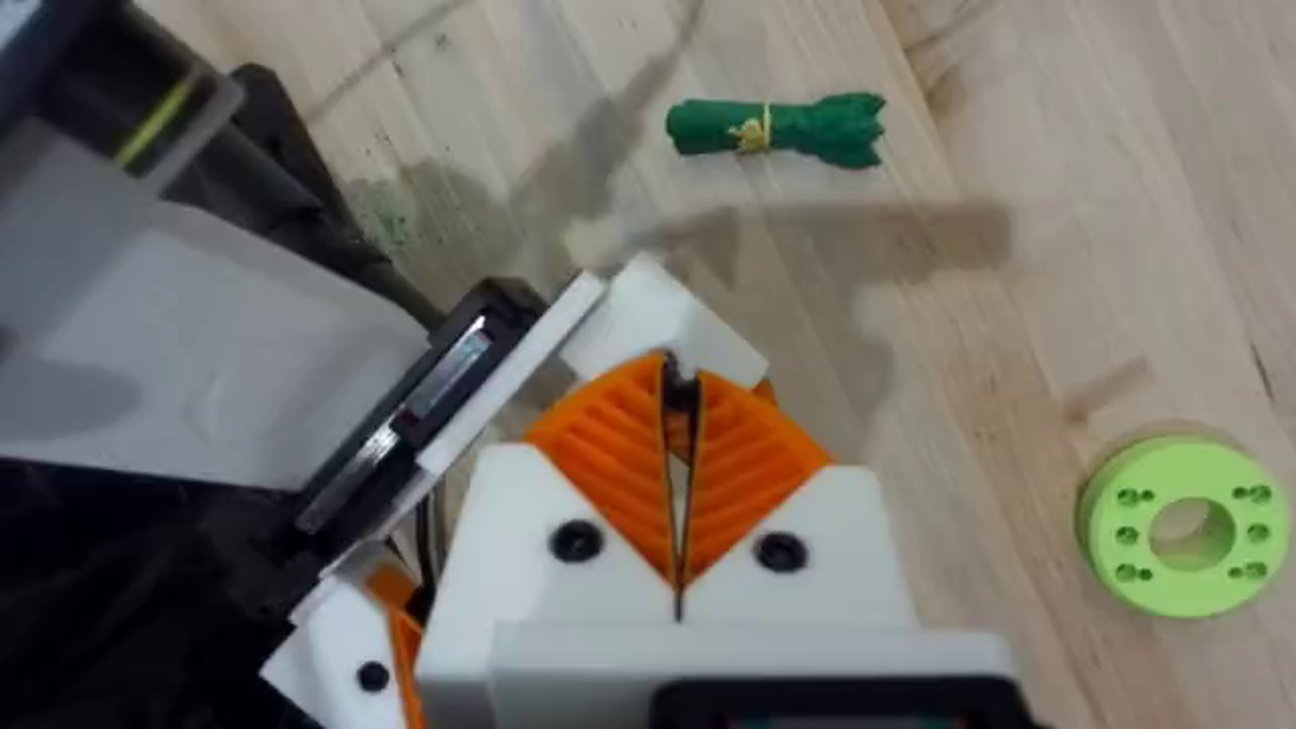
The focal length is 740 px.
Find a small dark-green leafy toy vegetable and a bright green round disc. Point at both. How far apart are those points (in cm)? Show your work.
Small dark-green leafy toy vegetable: at (780, 126), depth ≈ 34.3 cm
Bright green round disc: at (1185, 525), depth ≈ 36.8 cm
Offset in the image plane ≈ 28.1 cm
Depth offset = 36.8 − 34.3 = 2.5 cm
Distance = √(offset in the image plane² + depth offset²) = √(28.1² + 2.5²) = 28.2 cm
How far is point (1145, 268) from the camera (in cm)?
35.2
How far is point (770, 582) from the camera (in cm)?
12.7
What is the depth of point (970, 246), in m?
0.36
